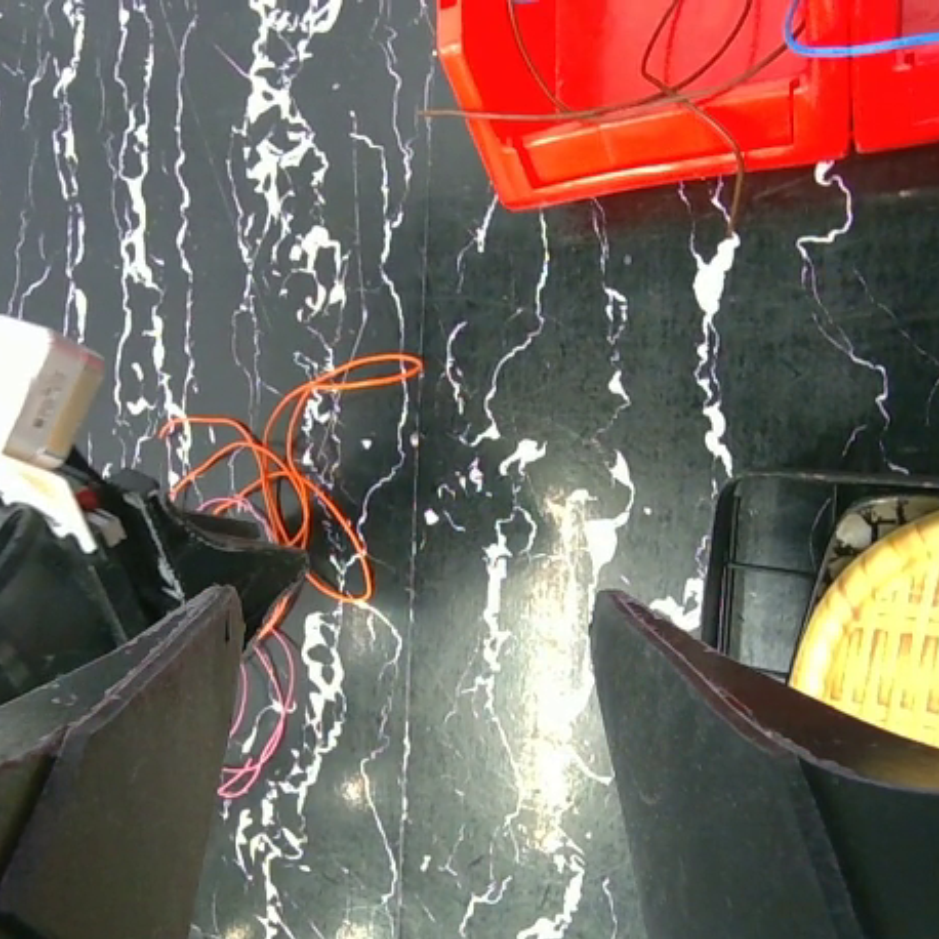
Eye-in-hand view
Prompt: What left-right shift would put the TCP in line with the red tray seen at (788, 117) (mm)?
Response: Right by 116 mm.

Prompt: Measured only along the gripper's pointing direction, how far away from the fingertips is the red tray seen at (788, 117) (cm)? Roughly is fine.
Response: Roughly 17 cm.

